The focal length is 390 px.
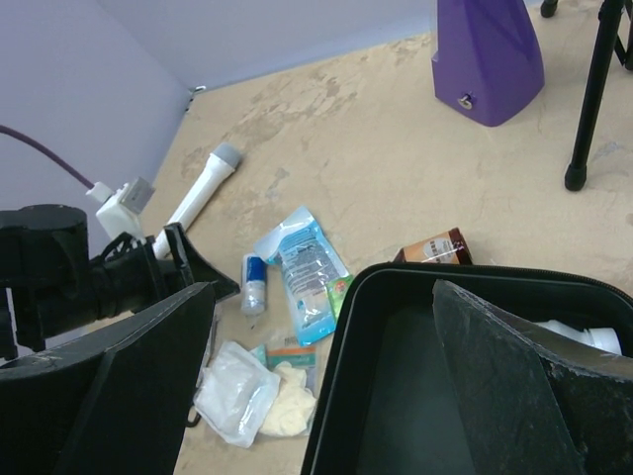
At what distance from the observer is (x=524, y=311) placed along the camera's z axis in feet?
1.10

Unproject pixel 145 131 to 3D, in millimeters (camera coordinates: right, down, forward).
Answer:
(-400, -252, 865)

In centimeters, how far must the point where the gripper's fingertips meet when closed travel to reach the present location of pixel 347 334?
21.6

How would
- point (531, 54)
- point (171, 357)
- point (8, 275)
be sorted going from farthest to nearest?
point (531, 54) > point (8, 275) > point (171, 357)

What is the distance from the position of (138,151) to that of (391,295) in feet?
2.32

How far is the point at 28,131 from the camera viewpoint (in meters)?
0.68

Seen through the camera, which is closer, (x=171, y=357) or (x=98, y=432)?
(x=98, y=432)

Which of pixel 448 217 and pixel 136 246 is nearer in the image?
pixel 136 246

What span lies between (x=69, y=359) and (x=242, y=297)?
0.44 m

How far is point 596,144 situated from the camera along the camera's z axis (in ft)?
1.29

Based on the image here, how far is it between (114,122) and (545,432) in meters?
0.92

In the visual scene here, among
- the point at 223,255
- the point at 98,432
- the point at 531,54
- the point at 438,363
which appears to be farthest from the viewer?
the point at 223,255

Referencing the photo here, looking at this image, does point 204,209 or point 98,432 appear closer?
point 98,432

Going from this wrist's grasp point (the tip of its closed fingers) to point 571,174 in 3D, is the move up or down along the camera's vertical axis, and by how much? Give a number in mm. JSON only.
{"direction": "up", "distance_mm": 85}

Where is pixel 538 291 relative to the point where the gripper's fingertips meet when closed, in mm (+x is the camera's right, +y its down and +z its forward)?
(168, 19, 151)

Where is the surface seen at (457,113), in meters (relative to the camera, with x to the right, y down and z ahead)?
(0.171, -0.167, 0.497)

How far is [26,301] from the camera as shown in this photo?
1.056 feet

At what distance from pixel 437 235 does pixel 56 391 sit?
1.223ft

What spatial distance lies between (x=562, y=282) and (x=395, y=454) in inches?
8.44

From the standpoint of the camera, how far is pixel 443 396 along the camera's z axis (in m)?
0.36

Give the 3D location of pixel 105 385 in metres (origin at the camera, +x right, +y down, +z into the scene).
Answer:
(-0.044, 0.028, 0.077)

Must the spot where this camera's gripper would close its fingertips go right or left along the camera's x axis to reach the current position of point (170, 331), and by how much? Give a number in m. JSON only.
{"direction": "left", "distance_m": 0.042}

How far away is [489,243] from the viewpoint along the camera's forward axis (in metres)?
0.41

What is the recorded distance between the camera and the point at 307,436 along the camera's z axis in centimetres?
41.4

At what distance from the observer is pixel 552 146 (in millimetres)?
416

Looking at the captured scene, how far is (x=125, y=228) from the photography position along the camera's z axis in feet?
1.34

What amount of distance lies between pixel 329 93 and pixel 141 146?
46.7 cm
